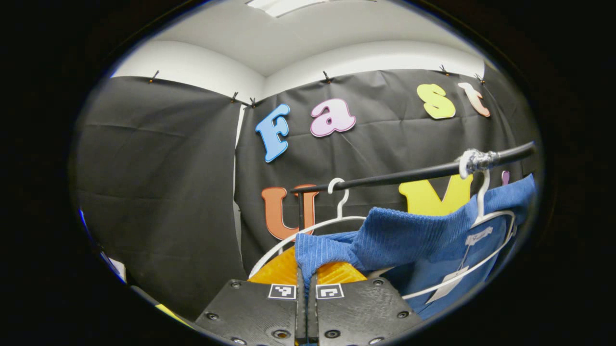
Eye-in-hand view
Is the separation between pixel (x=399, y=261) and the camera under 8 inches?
Yep.
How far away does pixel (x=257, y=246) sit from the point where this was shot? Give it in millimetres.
Roughly 707 millimetres.
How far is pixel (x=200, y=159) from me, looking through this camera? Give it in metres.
0.636 metres, roughly.
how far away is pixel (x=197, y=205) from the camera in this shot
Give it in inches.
Looks like 22.8 inches.
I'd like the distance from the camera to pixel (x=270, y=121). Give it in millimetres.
775 millimetres.
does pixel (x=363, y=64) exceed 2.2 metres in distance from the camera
Nope.
